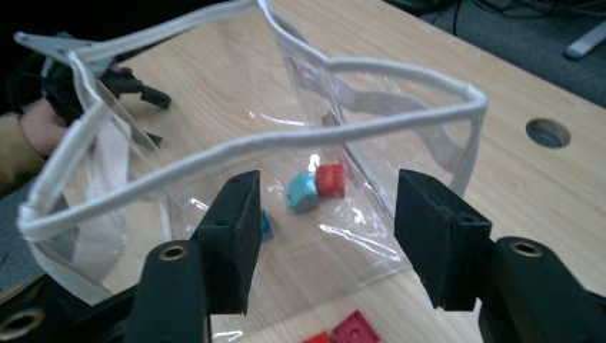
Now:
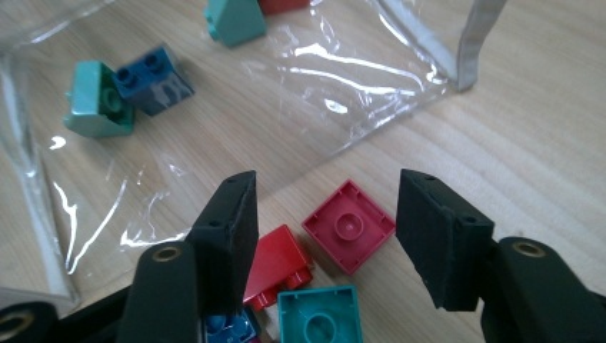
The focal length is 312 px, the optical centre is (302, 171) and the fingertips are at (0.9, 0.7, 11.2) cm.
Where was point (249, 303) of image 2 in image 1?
out of view
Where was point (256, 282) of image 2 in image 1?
out of view
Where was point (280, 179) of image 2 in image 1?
[319, 300]
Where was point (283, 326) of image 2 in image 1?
out of view
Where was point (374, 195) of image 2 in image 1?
[370, 319]
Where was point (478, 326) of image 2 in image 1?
out of view
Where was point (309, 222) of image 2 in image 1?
[335, 330]
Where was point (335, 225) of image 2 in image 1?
[348, 333]
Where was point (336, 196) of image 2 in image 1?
[350, 317]
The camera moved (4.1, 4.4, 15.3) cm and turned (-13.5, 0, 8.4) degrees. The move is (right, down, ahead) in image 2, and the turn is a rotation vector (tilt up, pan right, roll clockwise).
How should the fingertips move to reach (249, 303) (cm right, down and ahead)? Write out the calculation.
In image 1: out of view, so can't triangulate
Depth: about 12.3 cm
Right of the camera = (x - centre x) * depth / focal length = (249 - 302) * 12.3 / 312 = -2.1 cm
Down from the camera = (y - centre y) * depth / focal length = (303 - 171) * 12.3 / 312 = 5.2 cm
Offset = (right, down, depth) - fingertips = (-2.1, 5.2, 12.3) - (0.9, 0.7, 11.2) = (-3.0, 4.5, 1.1) cm
If I closed now, would that point be between the fingertips? no
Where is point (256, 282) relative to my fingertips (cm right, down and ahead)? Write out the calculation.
In image 1: out of view, so can't triangulate
Depth: about 12.2 cm
Right of the camera = (x - centre x) * depth / focal length = (256 - 302) * 12.2 / 312 = -1.8 cm
Down from the camera = (y - centre y) * depth / focal length = (282 - 171) * 12.2 / 312 = 4.3 cm
Offset = (right, down, depth) - fingertips = (-1.8, 4.3, 12.2) - (0.9, 0.7, 11.2) = (-2.7, 3.6, 1.0) cm
If I closed now, would that point be between the fingertips? no
